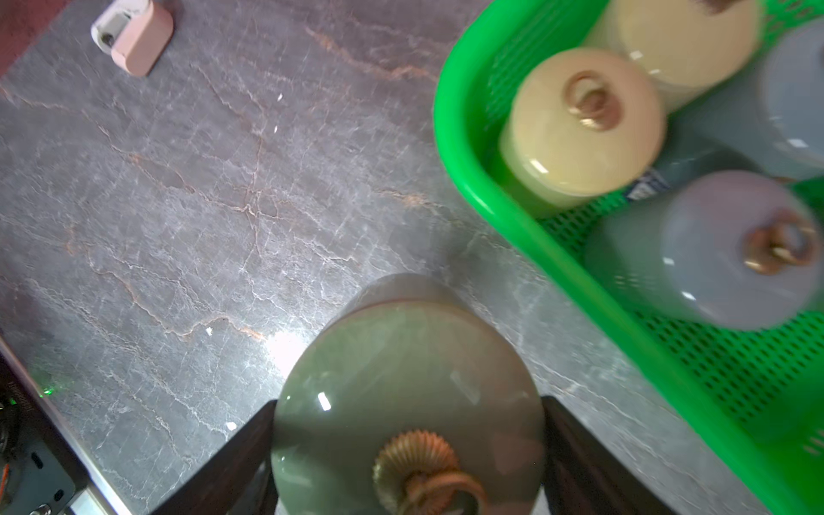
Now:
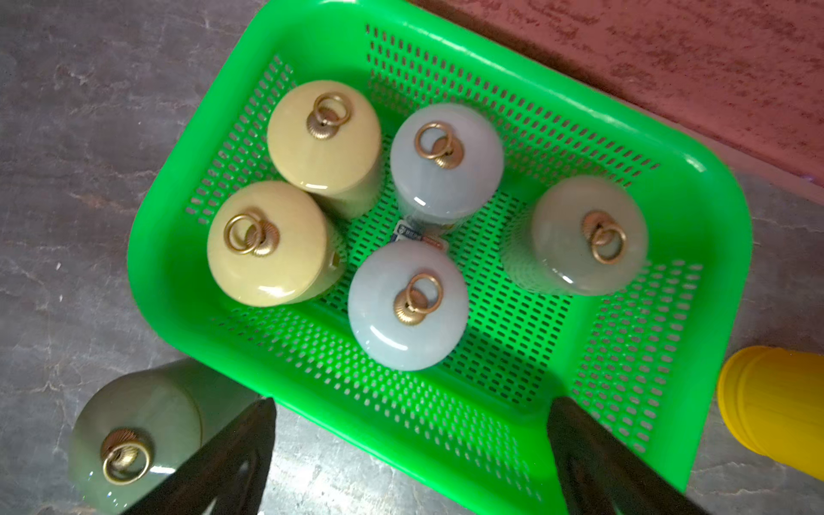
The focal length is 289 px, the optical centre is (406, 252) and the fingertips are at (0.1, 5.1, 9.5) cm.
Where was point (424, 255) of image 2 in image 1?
[785, 196]
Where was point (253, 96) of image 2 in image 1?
out of view
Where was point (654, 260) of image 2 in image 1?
out of view
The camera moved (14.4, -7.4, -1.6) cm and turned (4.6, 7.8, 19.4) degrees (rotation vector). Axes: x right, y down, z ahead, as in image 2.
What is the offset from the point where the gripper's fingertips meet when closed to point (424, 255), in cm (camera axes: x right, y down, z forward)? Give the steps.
Match in image 1: (785, 196)
Lens distortion: small
Without the rotation = (785, 196) rotated by (-4.6, -7.8, -19.4) degrees = (659, 129)
Shift in x = 659 − 424 = 235 px
Pixels from centre = 659 − 406 = 253 px
Depth = (focal length × move right − pixels from centre × move ahead) / shift = (289 × 14.4 − 253 × (-1.6)) / 235 = (4161.6 − (-404.8)) / 235 = 4566.4 / 235 = 19.4 cm
Right of the camera = (x − centre x) × depth / focal length = (424 − 406) × 19.4 / 289 = 1.2 cm
Down from the camera = (y − centre y) × depth / focal length = (255 − 252) × 19.4 / 289 = 0.2 cm
Offset = (right, down, depth) − fingertips = (1.2, 0.2, 19.4) − (0.1, 5.1, 9.5) = (1.1, -4.9, 9.9) cm
Between the fingers? no
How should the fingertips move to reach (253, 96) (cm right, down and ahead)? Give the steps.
Match in image 1: out of view, so can't triangulate
Depth ≈ 21.5 cm
Right of the camera ≈ -11.3 cm
Down from the camera ≈ -10.8 cm
Offset = (right, down, depth) − fingertips = (-11.3, -10.8, 21.5) − (0.1, 5.1, 9.5) = (-11.4, -15.9, 12.0) cm
Between the fingers? no
